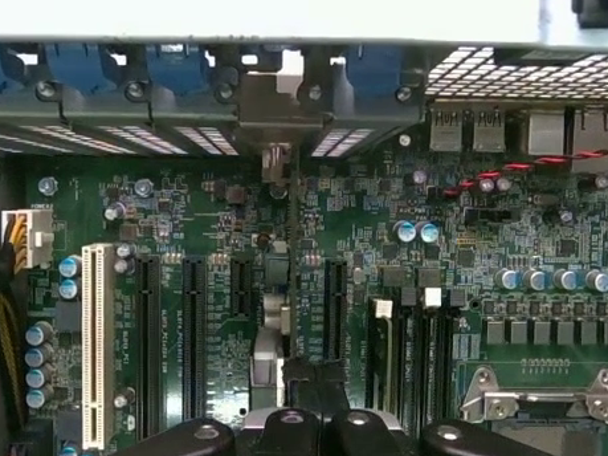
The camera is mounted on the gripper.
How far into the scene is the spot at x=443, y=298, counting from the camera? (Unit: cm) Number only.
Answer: 21.8
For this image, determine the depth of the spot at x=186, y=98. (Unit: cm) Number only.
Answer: 11.7
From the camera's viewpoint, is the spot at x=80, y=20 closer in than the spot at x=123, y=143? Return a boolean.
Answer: True
